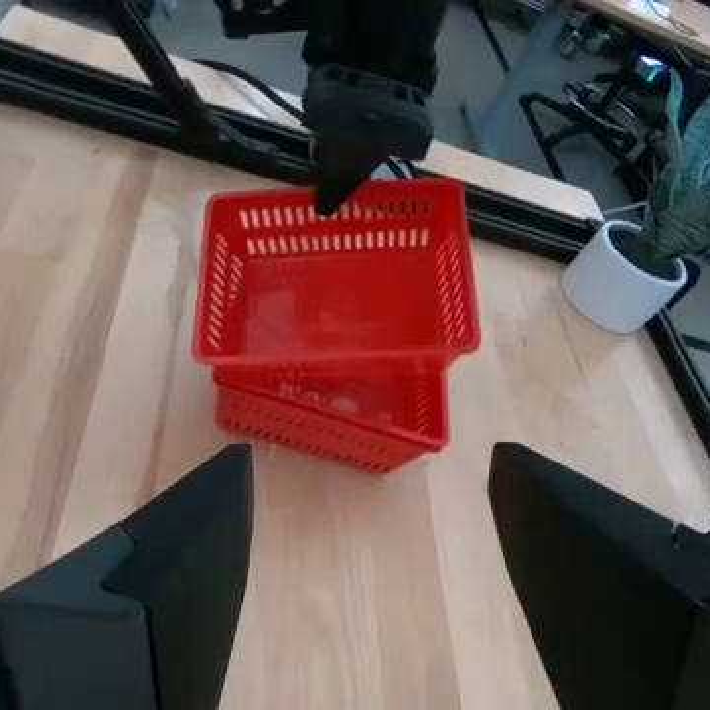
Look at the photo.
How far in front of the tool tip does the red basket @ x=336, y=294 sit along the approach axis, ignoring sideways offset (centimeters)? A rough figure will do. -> 32
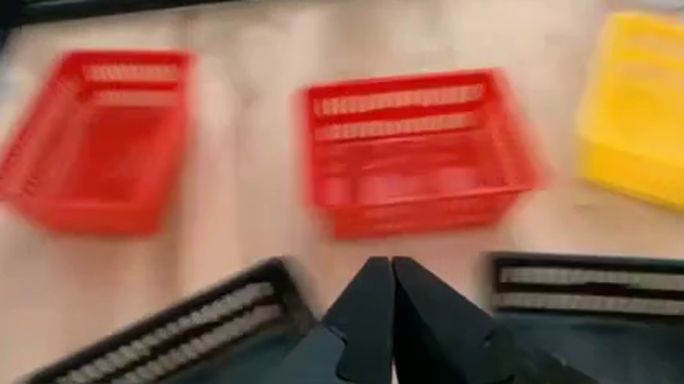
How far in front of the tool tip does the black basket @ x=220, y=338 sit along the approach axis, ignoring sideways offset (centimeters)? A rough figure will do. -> 17
